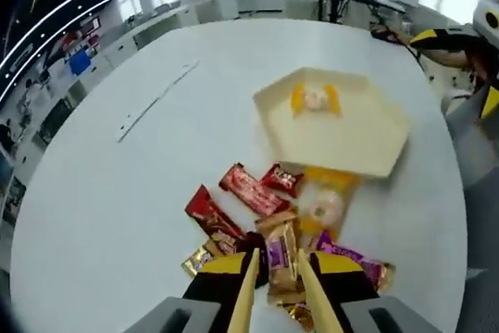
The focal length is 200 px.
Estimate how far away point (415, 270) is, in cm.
14.7
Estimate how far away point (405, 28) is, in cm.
155.4
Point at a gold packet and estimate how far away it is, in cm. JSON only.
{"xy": [200, 257], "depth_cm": 16.4}
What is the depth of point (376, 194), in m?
0.200
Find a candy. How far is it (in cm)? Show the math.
Position in the image: (251, 192)
Edge pixels: (246, 204), (261, 184)
Size in pixels = sqrt((261 - 246)^2 + (204 - 184)^2) = 25 px
Actual size ≈ 2.5 cm
Distance from the camera = focal length * actual size / size in pixels = 200 * 2.5 / 25 = 20.0 cm
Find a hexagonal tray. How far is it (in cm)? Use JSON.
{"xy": [362, 140], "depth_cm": 23.9}
